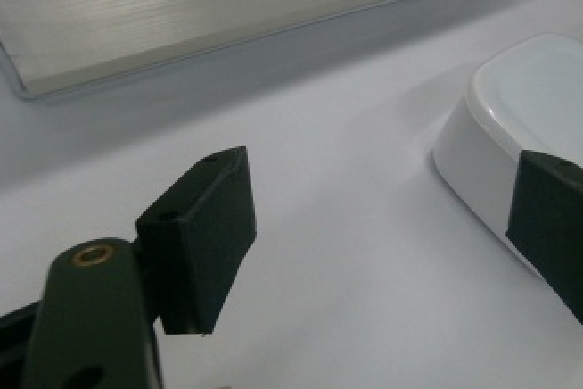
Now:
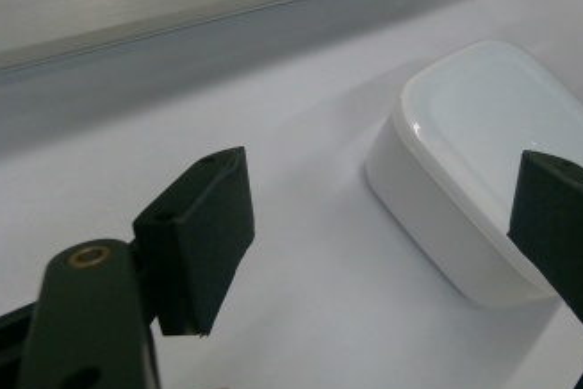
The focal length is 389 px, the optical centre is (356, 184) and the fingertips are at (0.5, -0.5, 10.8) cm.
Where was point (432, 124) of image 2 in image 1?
[504, 106]
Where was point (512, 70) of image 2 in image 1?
[572, 60]
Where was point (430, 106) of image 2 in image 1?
[500, 92]
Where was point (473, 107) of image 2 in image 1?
[540, 93]
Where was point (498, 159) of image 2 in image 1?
[569, 140]
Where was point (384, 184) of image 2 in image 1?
[451, 169]
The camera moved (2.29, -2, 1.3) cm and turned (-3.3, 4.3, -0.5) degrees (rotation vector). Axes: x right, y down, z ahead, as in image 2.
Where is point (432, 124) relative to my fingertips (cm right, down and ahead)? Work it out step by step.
Same point in image 1: (504, 106)
Lens distortion: small
Corrected for the turn = (504, 106) rotated by (3.3, -4.3, 0.5) degrees = (474, 86)
Shift in x = 474 - 432 = 42 px
Pixels from centre = 474 - 356 = 118 px
Depth = (focal length * move right - pixels from centre * move ahead) / shift = (389 * 2.29 - 118 * 1.3) / 42 = (890.81 - 153.4) / 42 = 737.41 / 42 = 17.6 cm
Right of the camera = (x - centre x) * depth / focal length = (432 - 356) * 17.6 / 389 = 3.4 cm
Down from the camera = (y - centre y) * depth / focal length = (124 - 184) * 17.6 / 389 = -2.7 cm
From the fingertips = (right, down, depth) - fingertips = (3.4, -2.7, 17.6) - (0.5, -0.5, 10.8) = (2.9, -2.2, 6.8) cm
Between the fingers? no
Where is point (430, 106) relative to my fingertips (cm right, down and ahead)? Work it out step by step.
Same point in image 1: (500, 92)
Lens distortion: small
Corrected for the turn = (500, 92) rotated by (3.3, -4.3, 0.5) degrees = (470, 72)
Shift in x = 470 - 430 = 40 px
Pixels from centre = 470 - 356 = 114 px
Depth = (focal length * move right - pixels from centre * move ahead) / shift = (389 * 2.29 - 114 * 1.3) / 40 = (890.81 - 148.2) / 40 = 742.61 / 40 = 18.6 cm
Right of the camera = (x - centre x) * depth / focal length = (430 - 356) * 18.6 / 389 = 3.5 cm
Down from the camera = (y - centre y) * depth / focal length = (106 - 184) * 18.6 / 389 = -3.7 cm
From the fingertips = (right, down, depth) - fingertips = (3.5, -3.7, 18.6) - (0.5, -0.5, 10.8) = (3.0, -3.2, 7.8) cm
Between the fingers? no
